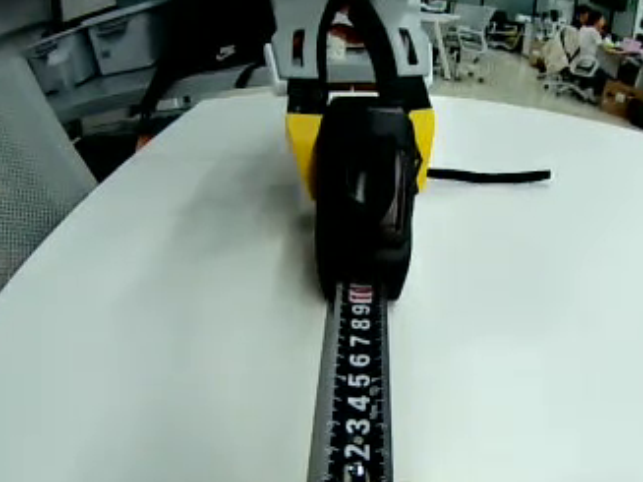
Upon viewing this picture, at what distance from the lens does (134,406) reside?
15.0 centimetres

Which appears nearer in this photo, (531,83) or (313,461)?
(313,461)

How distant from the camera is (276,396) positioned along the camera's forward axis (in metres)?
0.155

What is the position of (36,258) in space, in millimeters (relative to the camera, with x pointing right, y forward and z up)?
(-205, 248, -5)

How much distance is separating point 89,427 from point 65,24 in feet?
5.430

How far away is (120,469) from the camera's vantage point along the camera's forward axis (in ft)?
0.413

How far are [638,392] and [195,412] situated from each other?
0.635ft

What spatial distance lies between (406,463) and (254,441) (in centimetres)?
5.5

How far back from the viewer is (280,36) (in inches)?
8.60

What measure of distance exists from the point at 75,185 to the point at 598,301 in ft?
1.356

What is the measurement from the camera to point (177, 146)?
400 millimetres

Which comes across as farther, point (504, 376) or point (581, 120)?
point (581, 120)

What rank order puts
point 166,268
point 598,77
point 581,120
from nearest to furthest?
1. point 166,268
2. point 581,120
3. point 598,77

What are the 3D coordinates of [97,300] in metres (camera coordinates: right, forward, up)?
(-0.126, 0.208, -0.029)

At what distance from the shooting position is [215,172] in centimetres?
33.6

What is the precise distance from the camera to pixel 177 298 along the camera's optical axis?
0.675 feet

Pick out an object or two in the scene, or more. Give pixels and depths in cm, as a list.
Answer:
- thin black strap (484, 178): 30.3 cm

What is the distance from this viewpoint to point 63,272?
23.2cm
